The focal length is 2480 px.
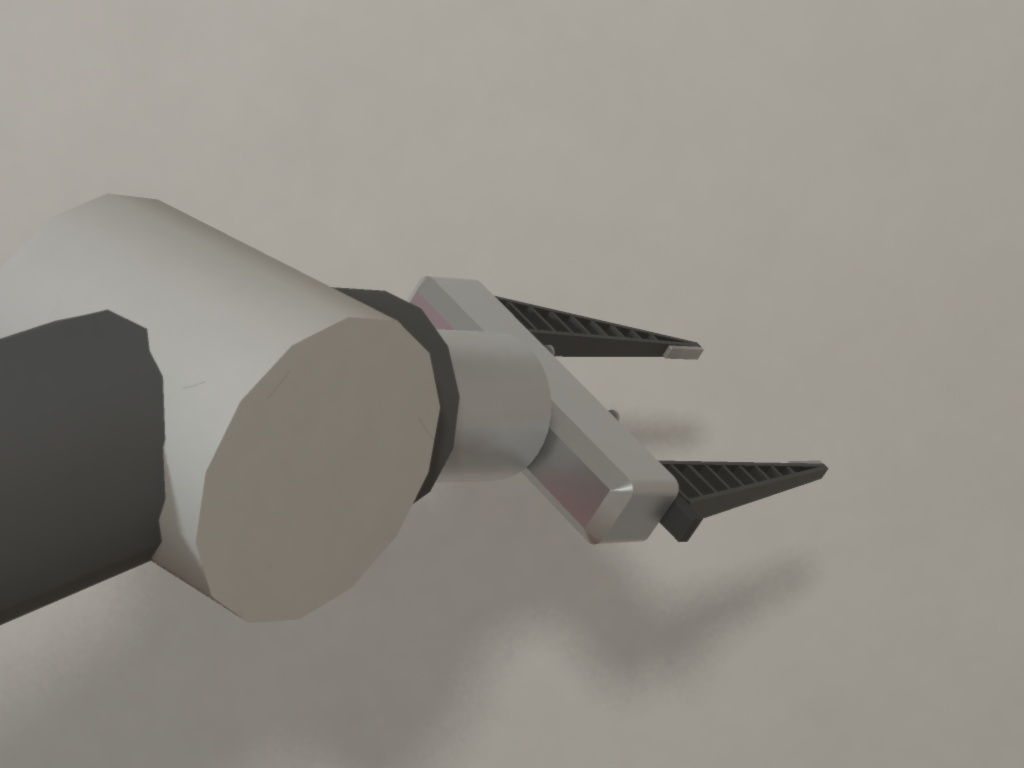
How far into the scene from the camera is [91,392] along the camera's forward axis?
621mm

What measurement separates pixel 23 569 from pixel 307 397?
0.086m

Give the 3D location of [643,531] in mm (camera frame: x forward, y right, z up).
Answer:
(779, 41, -46)

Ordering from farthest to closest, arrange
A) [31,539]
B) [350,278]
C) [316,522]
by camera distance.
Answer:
[350,278] > [316,522] > [31,539]

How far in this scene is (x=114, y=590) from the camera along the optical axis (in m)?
1.140

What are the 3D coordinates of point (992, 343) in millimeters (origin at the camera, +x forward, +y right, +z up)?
(1103, 214, 18)

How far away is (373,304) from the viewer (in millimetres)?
711

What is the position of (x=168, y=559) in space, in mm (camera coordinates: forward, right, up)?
(647, -90, -46)

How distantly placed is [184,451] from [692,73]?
0.451 m

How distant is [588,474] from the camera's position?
76.3 centimetres

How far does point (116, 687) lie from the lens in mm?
1169

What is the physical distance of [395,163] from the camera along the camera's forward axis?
1035 millimetres

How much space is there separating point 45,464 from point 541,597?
0.576 meters

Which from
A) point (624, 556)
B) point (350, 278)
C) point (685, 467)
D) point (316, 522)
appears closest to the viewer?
point (316, 522)

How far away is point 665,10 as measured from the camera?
1007 millimetres

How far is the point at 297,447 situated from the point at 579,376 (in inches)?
18.14

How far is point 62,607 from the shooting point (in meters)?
1.143

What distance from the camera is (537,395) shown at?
763 millimetres

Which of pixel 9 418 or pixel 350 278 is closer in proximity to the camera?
pixel 9 418

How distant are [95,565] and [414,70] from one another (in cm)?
43.0

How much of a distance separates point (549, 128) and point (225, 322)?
1.356 feet
